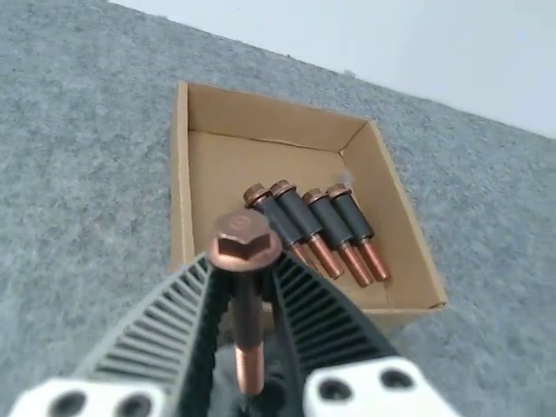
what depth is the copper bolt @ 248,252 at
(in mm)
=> 107 mm
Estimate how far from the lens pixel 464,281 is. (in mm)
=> 314 mm
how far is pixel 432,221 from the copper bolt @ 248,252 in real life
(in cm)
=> 27.7 cm
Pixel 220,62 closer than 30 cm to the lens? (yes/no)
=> no
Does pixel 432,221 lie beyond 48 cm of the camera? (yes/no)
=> no
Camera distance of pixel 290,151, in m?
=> 0.323 m
